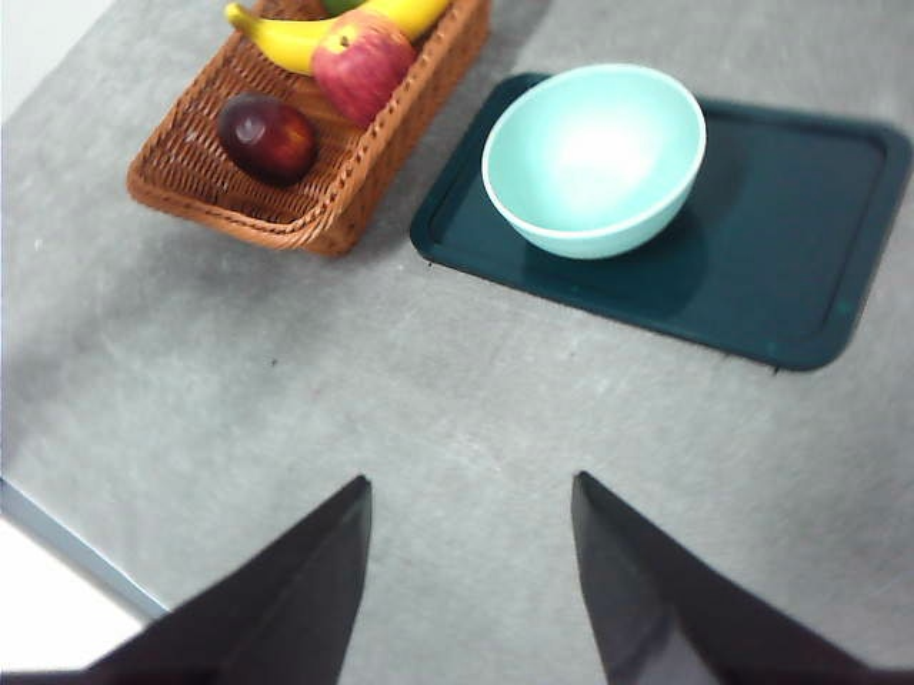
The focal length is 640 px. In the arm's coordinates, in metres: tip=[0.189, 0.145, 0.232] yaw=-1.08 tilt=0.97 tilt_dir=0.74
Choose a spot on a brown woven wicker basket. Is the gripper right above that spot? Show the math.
Brown woven wicker basket: pixel (349, 187)
Spot straight below the gripper: (625, 639)
Error right in the image ≈ -0.125 m
Error up in the image ≈ 0.245 m
Image right, in the arm's axes = (cos(yaw), sin(yaw)) = (cos(-1.08), sin(-1.08)) = (0.471, -0.882)
Image up, in the arm's axes = (-sin(yaw), cos(yaw)) = (0.882, 0.471)
Move = error right · image right + error up · image up = -0.125 · (0.471, -0.882) + 0.245 · (0.882, 0.471) = (0.157, 0.226) m
Goal = tip + move = (0.189, 0.145) + (0.157, 0.226) = (0.346, 0.371) m
Distance to move = √(0.157² + 0.226²) = 0.275 m
Lined up (within 0.02 m)? 0.275 ≥ 0.02, so no
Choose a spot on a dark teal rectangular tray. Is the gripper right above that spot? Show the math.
Dark teal rectangular tray: pixel (799, 241)
Spot straight below the gripper: (625, 639)
Error right in the image ≈ 0.118 m
Error up in the image ≈ 0.192 m
Image right, in the arm's axes = (cos(yaw), sin(yaw)) = (cos(-1.08), sin(-1.08)) = (0.471, -0.882)
Image up, in the arm's axes = (-sin(yaw), cos(yaw)) = (0.882, 0.471)
Move = error right · image right + error up · image up = 0.118 · (0.471, -0.882) + 0.192 · (0.882, 0.471) = (0.225, -0.014) m
Goal = tip + move = (0.189, 0.145) + (0.225, -0.014) = (0.414, 0.131) m
Distance to move = √(0.225² + (-0.014)²) = 0.225 m
Lined up (within 0.02 m)? 0.225 ≥ 0.02, so no
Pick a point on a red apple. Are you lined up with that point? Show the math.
Red apple: pixel (360, 67)
Spot straight below the gripper: (625, 639)
Error right in the image ≈ -0.120 m
Error up in the image ≈ 0.340 m
Image right, in the arm's axes = (cos(yaw), sin(yaw)) = (cos(-1.08), sin(-1.08)) = (0.471, -0.882)
Image up, in the arm's axes = (-sin(yaw), cos(yaw)) = (0.882, 0.471)
Move = error right · image right + error up · image up = -0.120 · (0.471, -0.882) + 0.340 · (0.882, 0.471) = (0.243, 0.266) m
Goal = tip + move = (0.189, 0.145) + (0.243, 0.266) = (0.432, 0.411) m
Distance to move = √(0.243² + 0.266²) = 0.360 m
Lined up (within 0.02 m)? 0.360 ≥ 0.02, so no
